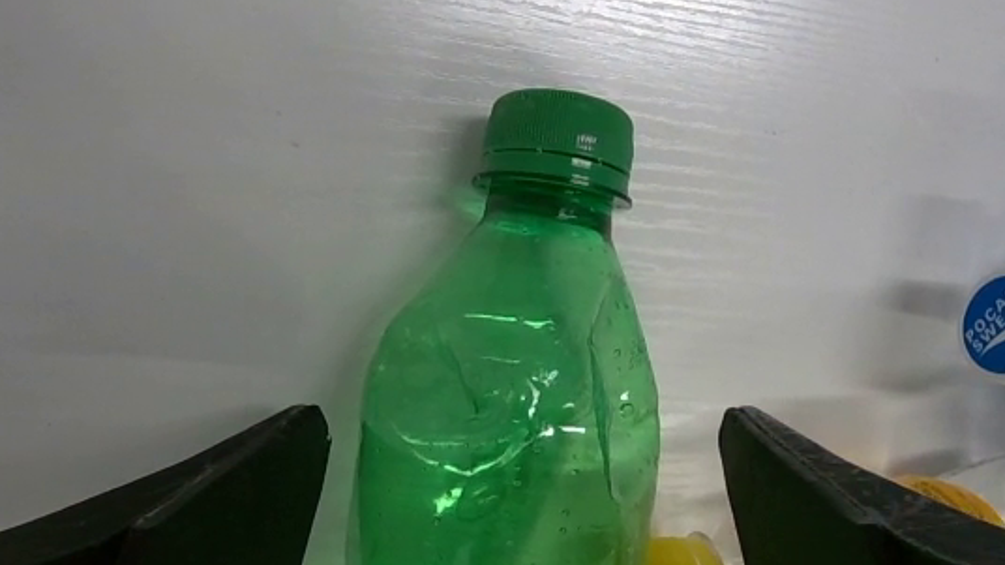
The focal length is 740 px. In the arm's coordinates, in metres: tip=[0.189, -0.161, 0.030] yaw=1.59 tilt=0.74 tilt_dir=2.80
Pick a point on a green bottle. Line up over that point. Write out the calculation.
Green bottle: pixel (503, 490)
Spot straight below the gripper: (520, 420)
Error right in the picture ≈ -0.009 m
Error up in the picture ≈ -0.004 m
Picture right, in the arm's axes = (cos(yaw), sin(yaw)) = (cos(1.59), sin(1.59)) = (-0.019, 1.000)
Picture up, in the arm's axes = (-sin(yaw), cos(yaw)) = (-1.000, -0.019)
Move = error right · picture right + error up · picture up = -0.009 · (-0.019, 1.000) + (-0.004) · (-1.000, -0.019) = (0.004, -0.009) m
Target = tip + move = (0.189, -0.161) + (0.004, -0.009) = (0.193, -0.170) m
Distance to move = √(0.004² + (-0.009)²) = 0.010 m
Already lined up (within 0.02 m)? 0.010 < 0.02, so yes
